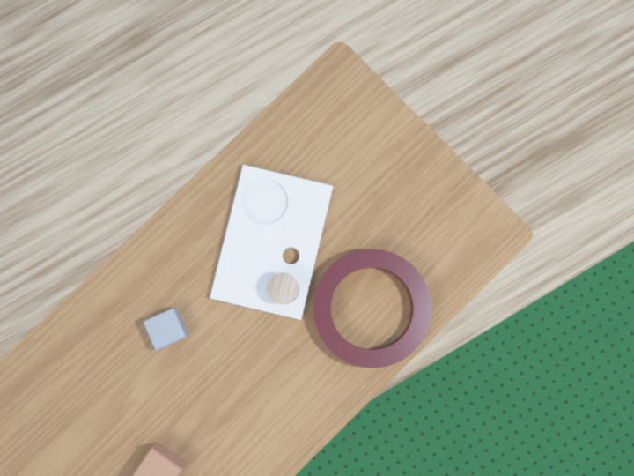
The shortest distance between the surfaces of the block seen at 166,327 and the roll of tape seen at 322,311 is 11.9 centimetres.
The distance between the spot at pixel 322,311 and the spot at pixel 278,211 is 10.5 centimetres.
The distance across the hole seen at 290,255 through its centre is 1.7 centimetres.
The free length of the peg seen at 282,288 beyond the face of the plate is 2.5 centimetres.
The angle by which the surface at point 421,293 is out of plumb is 90°.
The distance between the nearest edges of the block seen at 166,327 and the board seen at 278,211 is 3.3 centimetres.
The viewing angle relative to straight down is 5°.
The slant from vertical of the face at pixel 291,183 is 90°.
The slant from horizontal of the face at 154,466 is 0°.
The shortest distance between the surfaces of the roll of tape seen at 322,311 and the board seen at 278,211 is 0.7 centimetres.
